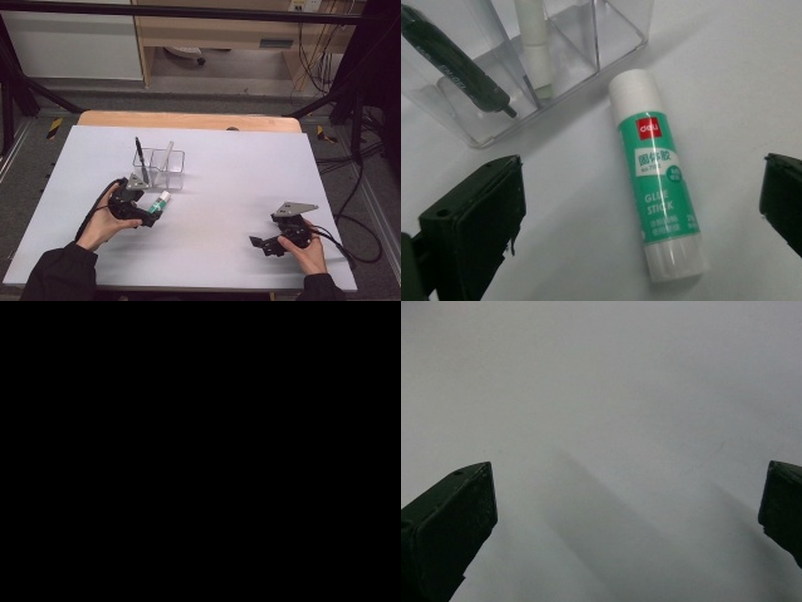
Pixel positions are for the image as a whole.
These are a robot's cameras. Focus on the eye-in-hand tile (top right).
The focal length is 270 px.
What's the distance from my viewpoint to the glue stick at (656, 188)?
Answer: approx. 4.5 in
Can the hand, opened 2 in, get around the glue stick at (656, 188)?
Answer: yes
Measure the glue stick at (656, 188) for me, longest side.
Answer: approx. 3.8 in
